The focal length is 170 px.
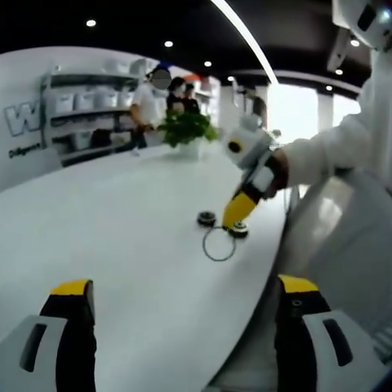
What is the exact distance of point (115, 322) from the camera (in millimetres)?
155

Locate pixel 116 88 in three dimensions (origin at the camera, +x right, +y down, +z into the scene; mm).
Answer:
(-1271, -1823, 2286)

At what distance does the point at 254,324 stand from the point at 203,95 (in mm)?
4538

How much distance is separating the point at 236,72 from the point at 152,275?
5265 millimetres

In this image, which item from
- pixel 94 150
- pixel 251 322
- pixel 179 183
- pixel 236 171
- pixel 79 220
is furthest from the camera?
pixel 94 150

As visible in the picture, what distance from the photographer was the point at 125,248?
0.942 ft

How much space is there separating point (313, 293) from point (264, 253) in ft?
0.748

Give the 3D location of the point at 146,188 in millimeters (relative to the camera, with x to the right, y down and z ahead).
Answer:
(-165, -26, 564)

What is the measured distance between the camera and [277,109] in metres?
4.347

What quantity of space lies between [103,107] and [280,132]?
12.728ft

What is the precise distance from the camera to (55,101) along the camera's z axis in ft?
4.152

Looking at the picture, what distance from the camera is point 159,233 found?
0.338 metres

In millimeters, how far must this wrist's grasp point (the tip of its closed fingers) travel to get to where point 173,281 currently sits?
134

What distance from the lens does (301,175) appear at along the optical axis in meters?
0.273

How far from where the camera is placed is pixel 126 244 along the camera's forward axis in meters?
0.299

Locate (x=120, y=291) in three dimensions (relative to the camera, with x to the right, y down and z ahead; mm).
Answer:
(-104, 134, 201)

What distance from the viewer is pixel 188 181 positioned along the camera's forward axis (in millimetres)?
635

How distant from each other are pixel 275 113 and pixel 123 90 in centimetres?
422.6

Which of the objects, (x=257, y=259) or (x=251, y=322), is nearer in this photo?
(x=251, y=322)

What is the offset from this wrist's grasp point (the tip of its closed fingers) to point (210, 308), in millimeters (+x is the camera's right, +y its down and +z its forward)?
(29, 83, 76)

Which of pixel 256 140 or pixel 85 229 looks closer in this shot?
pixel 256 140

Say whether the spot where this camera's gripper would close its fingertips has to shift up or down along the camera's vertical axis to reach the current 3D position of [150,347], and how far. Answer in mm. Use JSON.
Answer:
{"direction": "down", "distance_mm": 106}

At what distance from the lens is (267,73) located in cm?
335.4

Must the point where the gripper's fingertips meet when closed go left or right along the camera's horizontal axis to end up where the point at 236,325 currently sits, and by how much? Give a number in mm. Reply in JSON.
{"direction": "right", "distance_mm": 61}

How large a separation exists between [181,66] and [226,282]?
14.434 ft

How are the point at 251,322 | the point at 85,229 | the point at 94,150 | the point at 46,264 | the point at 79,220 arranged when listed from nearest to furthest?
the point at 251,322, the point at 46,264, the point at 85,229, the point at 79,220, the point at 94,150

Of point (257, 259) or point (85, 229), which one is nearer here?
point (257, 259)
